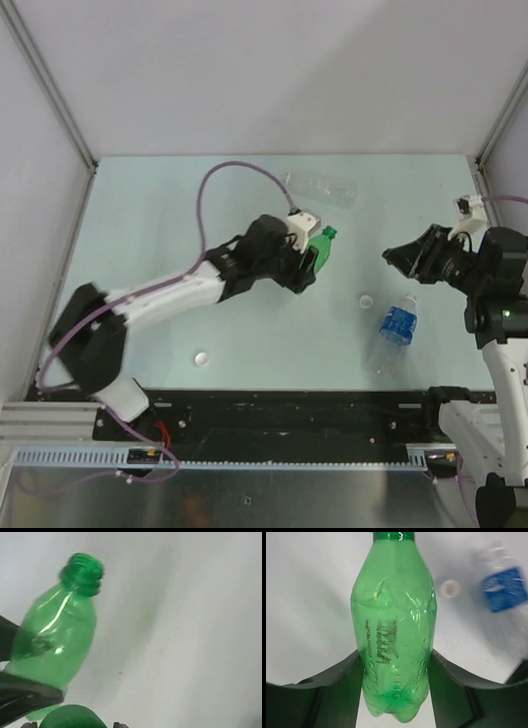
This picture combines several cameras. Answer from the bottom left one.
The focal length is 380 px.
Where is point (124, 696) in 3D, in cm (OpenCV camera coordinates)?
(-0.8, 7.8, 44.8)

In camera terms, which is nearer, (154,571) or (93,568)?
(93,568)

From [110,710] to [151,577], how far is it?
17.2 centimetres

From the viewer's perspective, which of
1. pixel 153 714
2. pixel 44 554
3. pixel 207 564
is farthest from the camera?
pixel 44 554

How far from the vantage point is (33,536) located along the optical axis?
2.158 ft

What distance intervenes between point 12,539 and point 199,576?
15.14 inches

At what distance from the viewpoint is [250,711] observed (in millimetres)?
371

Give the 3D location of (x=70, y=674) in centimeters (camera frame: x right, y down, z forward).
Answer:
(-5.0, 3.8, 31.6)

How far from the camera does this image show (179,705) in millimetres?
410

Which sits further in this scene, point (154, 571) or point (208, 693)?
point (154, 571)

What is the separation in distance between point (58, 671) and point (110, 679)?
17.0 cm

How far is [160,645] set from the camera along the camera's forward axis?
0.450 meters

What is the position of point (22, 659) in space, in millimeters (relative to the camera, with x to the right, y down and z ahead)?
(-87, 23, 299)

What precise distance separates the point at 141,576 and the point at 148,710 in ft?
0.575

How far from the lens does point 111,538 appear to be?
1.823 ft

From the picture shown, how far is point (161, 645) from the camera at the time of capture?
449 millimetres

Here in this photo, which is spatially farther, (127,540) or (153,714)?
(127,540)

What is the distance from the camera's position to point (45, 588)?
59.2 centimetres

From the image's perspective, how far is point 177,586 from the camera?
469mm

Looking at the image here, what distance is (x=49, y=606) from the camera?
11.25 inches

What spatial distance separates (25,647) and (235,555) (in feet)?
0.859

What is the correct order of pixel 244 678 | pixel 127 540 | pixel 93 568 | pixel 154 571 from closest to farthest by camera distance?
pixel 93 568 → pixel 244 678 → pixel 154 571 → pixel 127 540

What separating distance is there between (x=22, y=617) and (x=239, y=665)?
1.150ft
